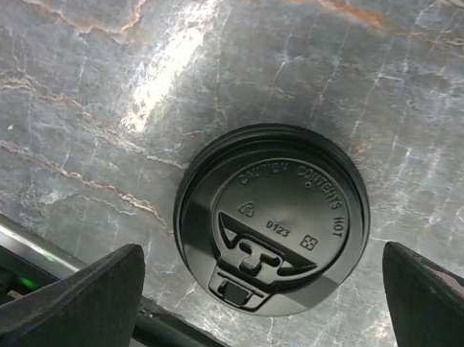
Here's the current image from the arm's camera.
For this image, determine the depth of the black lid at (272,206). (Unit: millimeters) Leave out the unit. 173
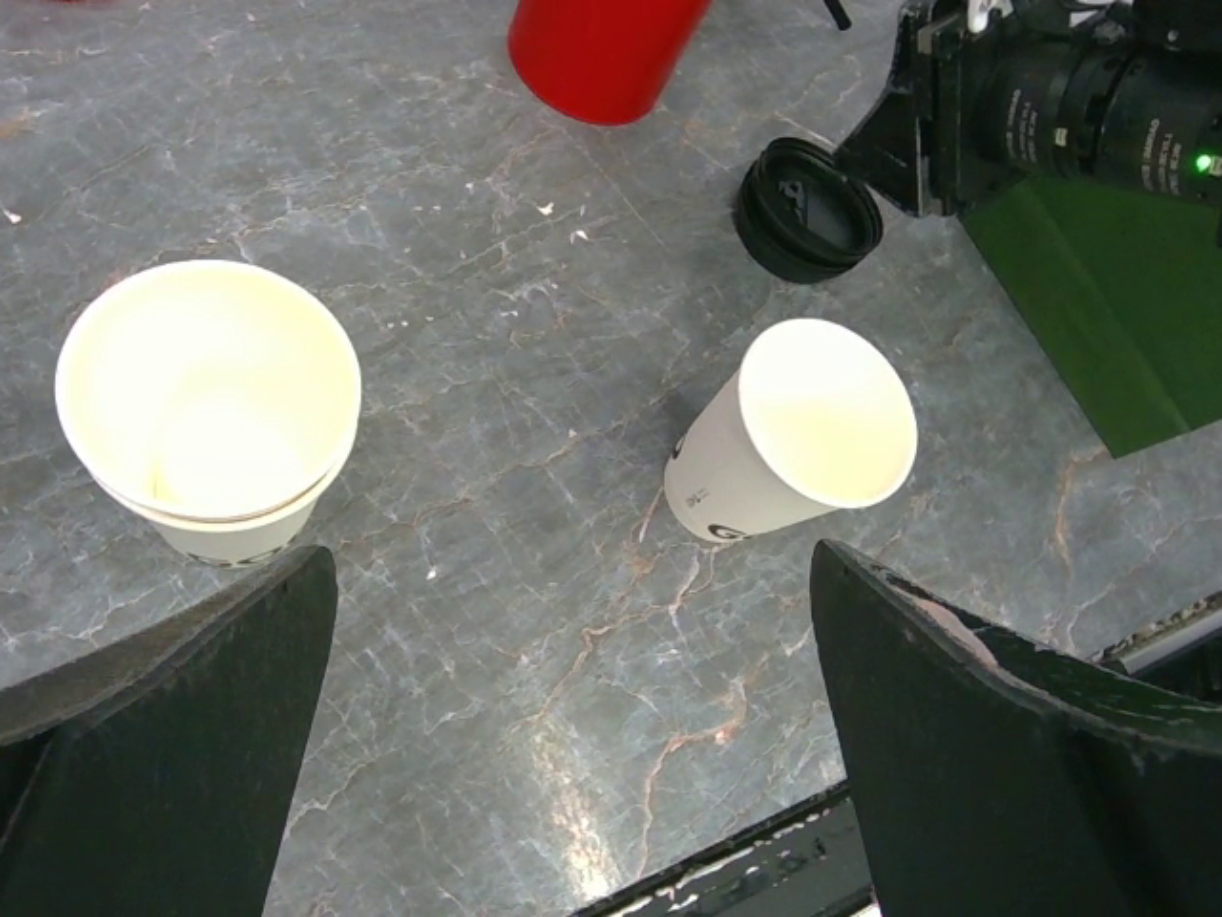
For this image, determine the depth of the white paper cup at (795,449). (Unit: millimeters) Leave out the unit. 355
